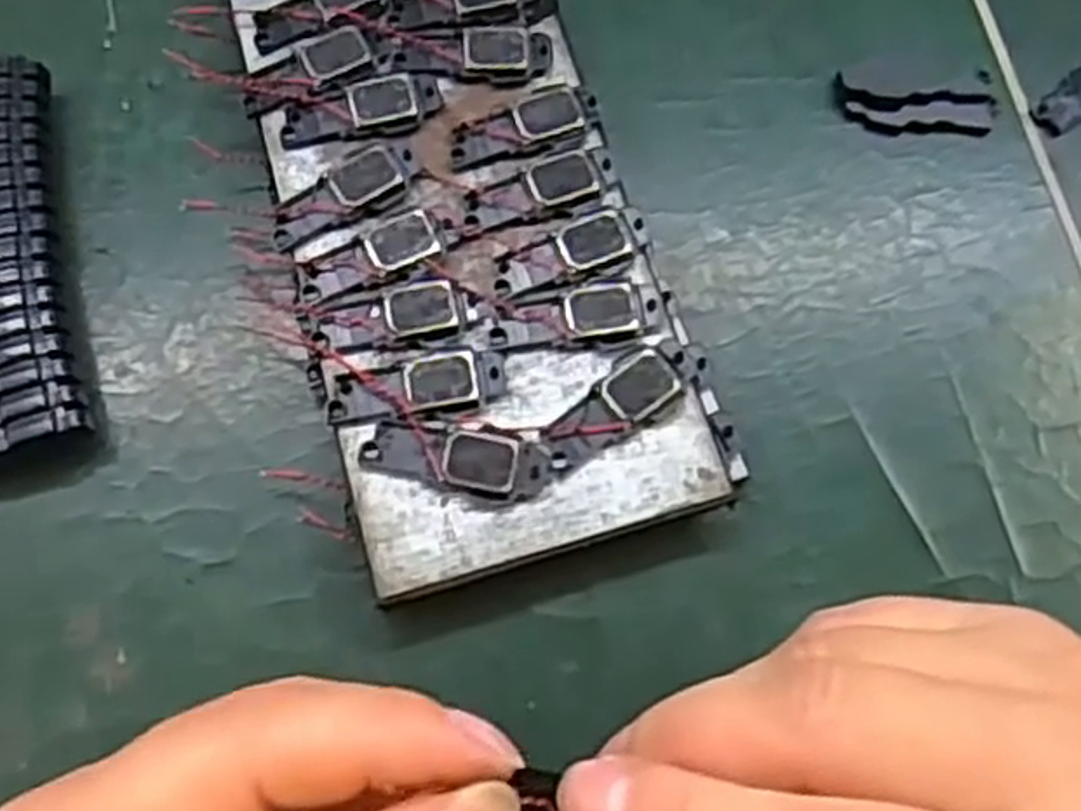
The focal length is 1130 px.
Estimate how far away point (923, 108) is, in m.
0.293
